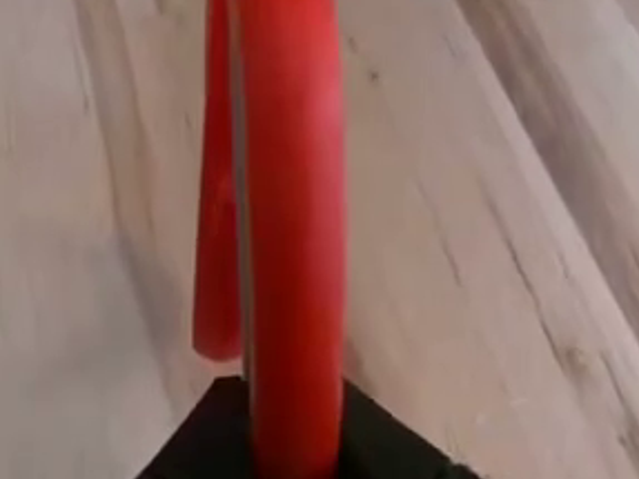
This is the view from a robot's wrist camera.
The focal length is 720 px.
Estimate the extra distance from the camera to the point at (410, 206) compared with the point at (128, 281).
About 0.9 inches

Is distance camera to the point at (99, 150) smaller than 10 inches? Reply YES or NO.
YES

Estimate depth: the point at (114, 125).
About 6.3 inches

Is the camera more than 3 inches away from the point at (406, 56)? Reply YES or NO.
YES

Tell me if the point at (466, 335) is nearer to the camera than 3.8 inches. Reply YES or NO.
NO

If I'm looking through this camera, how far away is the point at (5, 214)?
About 5.6 inches

